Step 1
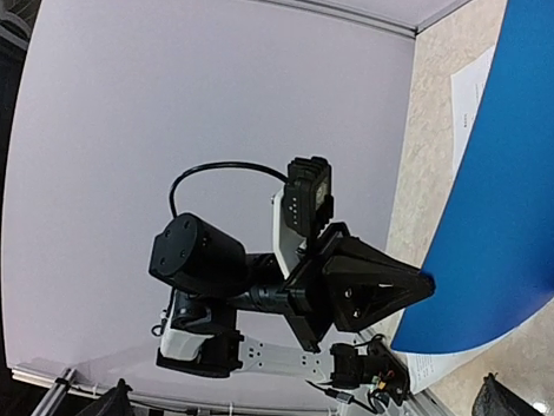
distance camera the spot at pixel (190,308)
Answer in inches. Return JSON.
{"estimate_in": 15}
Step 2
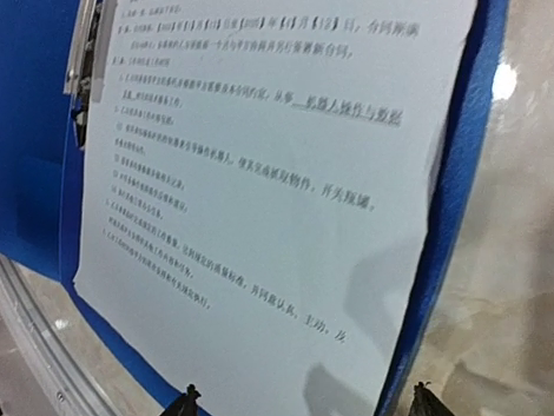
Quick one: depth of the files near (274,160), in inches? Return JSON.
{"estimate_in": 6}
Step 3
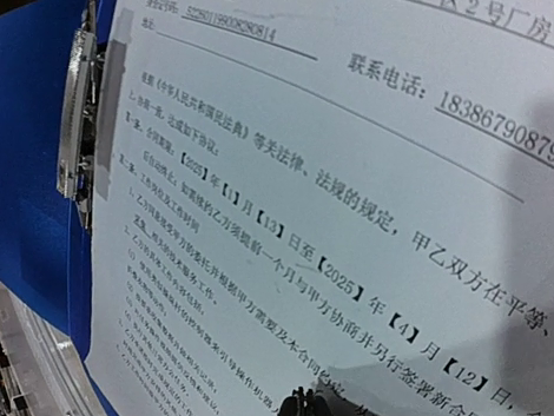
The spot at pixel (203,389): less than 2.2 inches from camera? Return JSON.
{"estimate": false}
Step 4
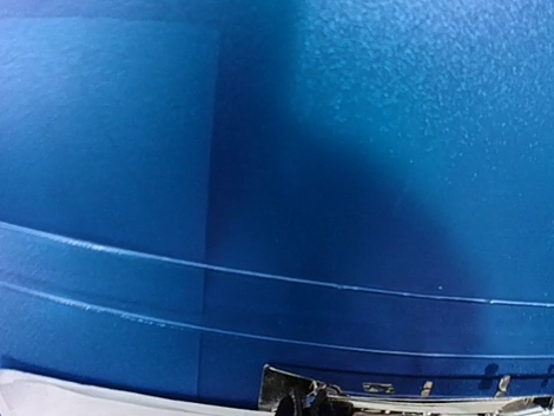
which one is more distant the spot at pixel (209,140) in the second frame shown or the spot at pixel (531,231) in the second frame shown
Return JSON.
{"estimate": "spot at pixel (209,140) in the second frame shown"}
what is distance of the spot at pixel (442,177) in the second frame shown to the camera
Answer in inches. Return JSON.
{"estimate_in": 4}
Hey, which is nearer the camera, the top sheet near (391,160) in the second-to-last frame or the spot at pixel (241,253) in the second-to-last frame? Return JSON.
{"estimate": "top sheet near (391,160) in the second-to-last frame"}
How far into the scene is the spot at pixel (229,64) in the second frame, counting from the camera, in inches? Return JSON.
{"estimate_in": 6}
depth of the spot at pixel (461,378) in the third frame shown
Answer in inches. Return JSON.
{"estimate_in": 3}
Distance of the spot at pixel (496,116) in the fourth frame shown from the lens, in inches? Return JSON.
{"estimate_in": 3}
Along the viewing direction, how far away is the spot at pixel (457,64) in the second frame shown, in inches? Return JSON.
{"estimate_in": 4}
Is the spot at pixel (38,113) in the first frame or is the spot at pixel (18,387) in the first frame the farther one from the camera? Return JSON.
{"estimate": "spot at pixel (18,387) in the first frame"}
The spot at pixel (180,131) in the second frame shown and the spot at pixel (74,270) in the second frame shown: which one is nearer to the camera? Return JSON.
{"estimate": "spot at pixel (180,131) in the second frame shown"}
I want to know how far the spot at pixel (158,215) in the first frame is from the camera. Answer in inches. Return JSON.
{"estimate_in": 35}
